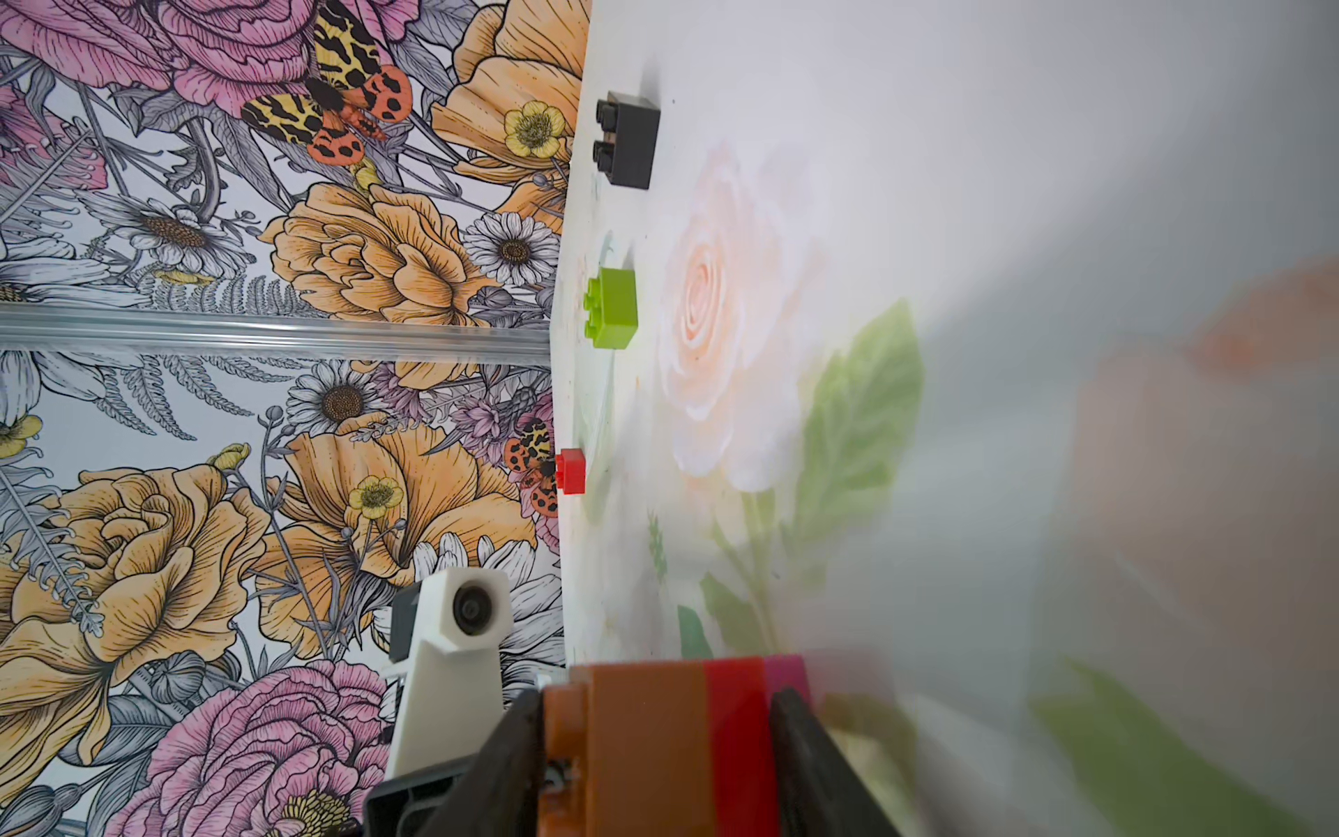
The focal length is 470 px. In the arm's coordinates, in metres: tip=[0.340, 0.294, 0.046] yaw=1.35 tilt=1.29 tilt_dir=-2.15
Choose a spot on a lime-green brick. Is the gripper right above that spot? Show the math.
Lime-green brick: pixel (611, 291)
Spot straight below the gripper: (830, 669)
Error right in the picture ≈ -0.172 m
Error up in the picture ≈ 0.104 m
Picture right, in the arm's axes = (cos(yaw), sin(yaw)) = (cos(1.35), sin(1.35)) = (0.219, 0.976)
Picture up, in the arm's axes = (-sin(yaw), cos(yaw)) = (-0.976, 0.219)
Move = error right × picture right + error up × picture up = -0.172 × (0.219, 0.976) + 0.104 × (-0.976, 0.219) = (-0.139, -0.145) m
New position = tip + move = (0.340, 0.294) + (-0.139, -0.145) = (0.201, 0.149) m
Length of the move = √((-0.139)² + (-0.145)²) = 0.201 m
Lined up (within 0.02 m)? 0.201 ≥ 0.02, so no
